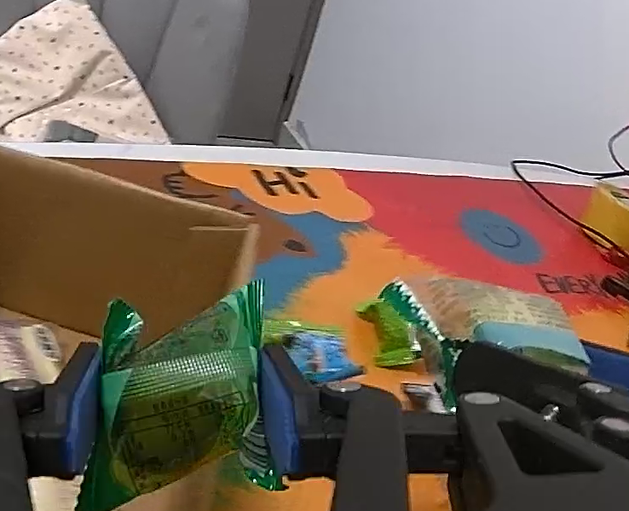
How far does the camera sit from the spot at (x=439, y=73)?
a. 1561 mm b. 829 mm
a.

How far does the camera sit from the green snack packet seen at (x=190, y=405)?
a. 230 mm b. 69 mm c. 126 mm
c.

How far does the camera sit from the cushion seen at (x=63, y=69)?
a. 419 mm b. 908 mm c. 1968 mm d. 4265 mm
b.

How far does the camera sit from the spot at (x=143, y=148)?
a. 530 mm b. 1100 mm c. 2284 mm
a.

How far does the camera sit from the spot at (x=233, y=206)?
a. 499 mm b. 1028 mm
a.

